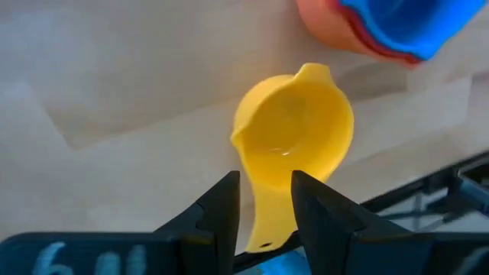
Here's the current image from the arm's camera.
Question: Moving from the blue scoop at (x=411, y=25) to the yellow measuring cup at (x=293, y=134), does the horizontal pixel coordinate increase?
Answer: no

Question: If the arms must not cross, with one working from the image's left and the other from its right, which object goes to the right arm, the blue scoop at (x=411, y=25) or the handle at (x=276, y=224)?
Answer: the blue scoop

